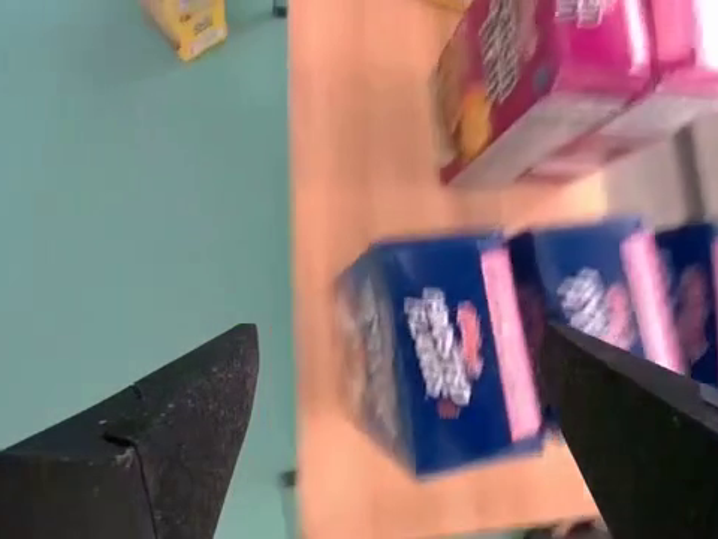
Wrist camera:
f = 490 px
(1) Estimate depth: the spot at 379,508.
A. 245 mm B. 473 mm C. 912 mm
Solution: A
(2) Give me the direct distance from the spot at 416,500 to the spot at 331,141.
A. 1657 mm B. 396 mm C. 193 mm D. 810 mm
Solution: C
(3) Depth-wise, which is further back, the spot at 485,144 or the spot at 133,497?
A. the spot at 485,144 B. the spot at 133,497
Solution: A
